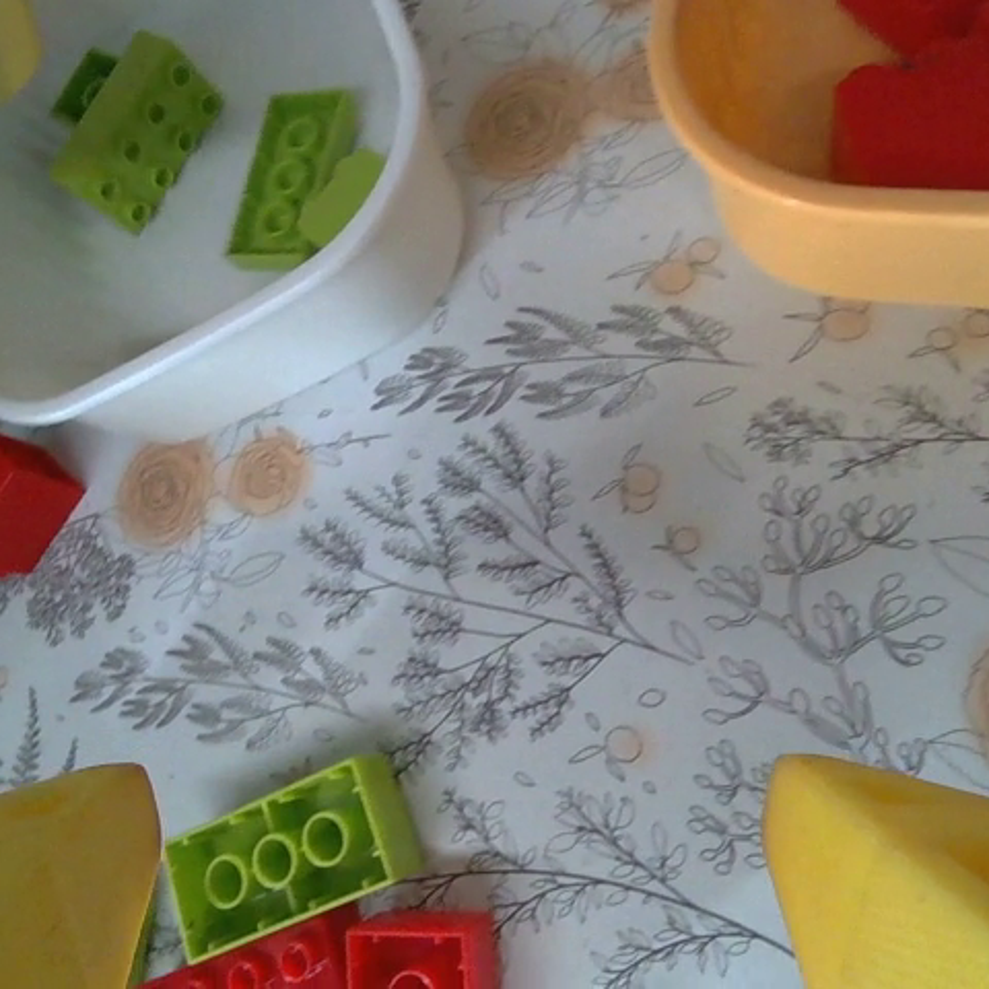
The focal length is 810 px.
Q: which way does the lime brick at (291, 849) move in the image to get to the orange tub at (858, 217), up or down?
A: up
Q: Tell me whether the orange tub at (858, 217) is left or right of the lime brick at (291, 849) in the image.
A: right
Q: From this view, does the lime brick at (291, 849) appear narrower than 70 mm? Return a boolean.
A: true
